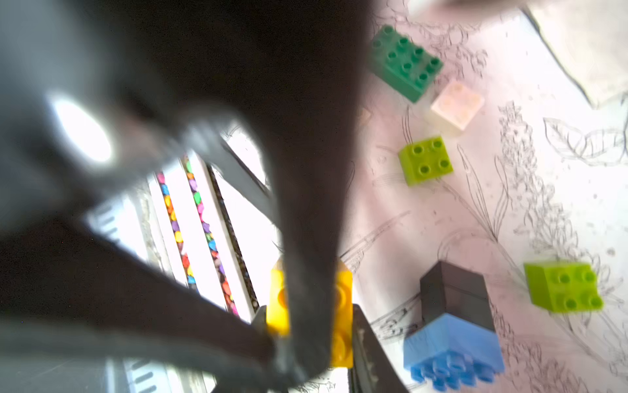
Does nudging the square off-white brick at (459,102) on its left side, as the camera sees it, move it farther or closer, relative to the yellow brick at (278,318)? farther
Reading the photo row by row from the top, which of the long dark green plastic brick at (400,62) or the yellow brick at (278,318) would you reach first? the long dark green plastic brick
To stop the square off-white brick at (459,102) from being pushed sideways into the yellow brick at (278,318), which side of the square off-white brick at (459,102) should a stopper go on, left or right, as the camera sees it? left
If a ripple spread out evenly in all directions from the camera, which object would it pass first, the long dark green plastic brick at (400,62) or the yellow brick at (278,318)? the yellow brick
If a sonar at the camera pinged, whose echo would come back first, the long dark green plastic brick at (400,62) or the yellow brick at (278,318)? the yellow brick
